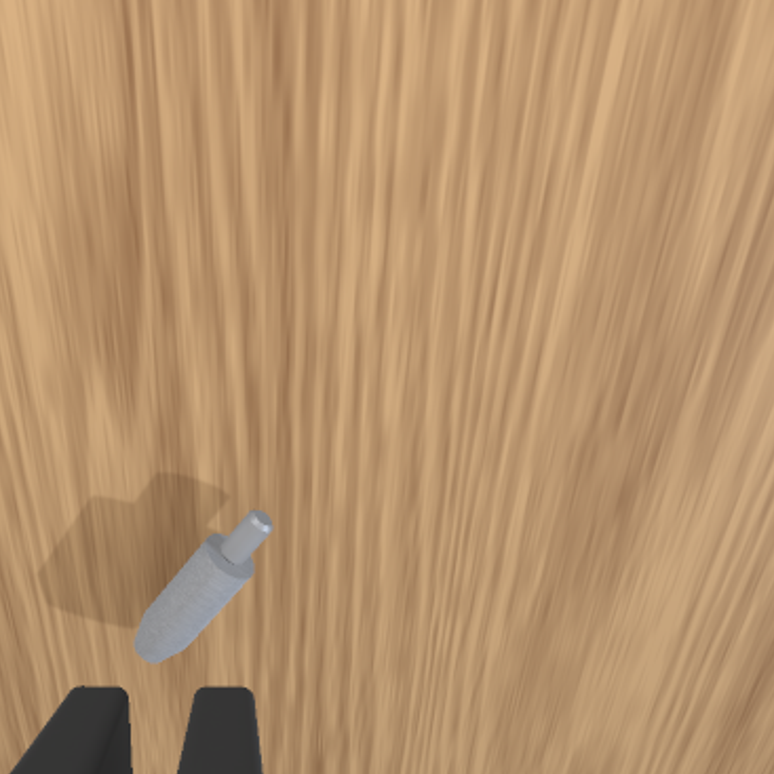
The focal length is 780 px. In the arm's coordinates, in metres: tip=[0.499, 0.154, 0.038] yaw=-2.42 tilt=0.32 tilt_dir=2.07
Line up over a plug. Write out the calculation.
Plug: pixel (201, 589)
Going straight down, the gripper lands at: (197, 613)
Offset right in the image ≈ 0.001 m
Offset up in the image ≈ 0.006 m
Image right, in the arm's axes = (cos(yaw), sin(yaw)) = (cos(-2.42), sin(-2.42)) = (-0.751, -0.661)
Image up, in the arm's axes = (-sin(yaw), cos(yaw)) = (0.661, -0.751)
Move = offset right · image right + offset up · image up = 0.001 · (-0.751, -0.661) + 0.006 · (0.661, -0.751) = (0.003, -0.005) m
New position = tip + move = (0.499, 0.154) + (0.003, -0.005) = (0.502, 0.149) m
Length of the move = √(0.003² + (-0.005)²) = 0.006 m
Lined up before the move (within 0.02 m)? 0.006 < 0.02, so yes
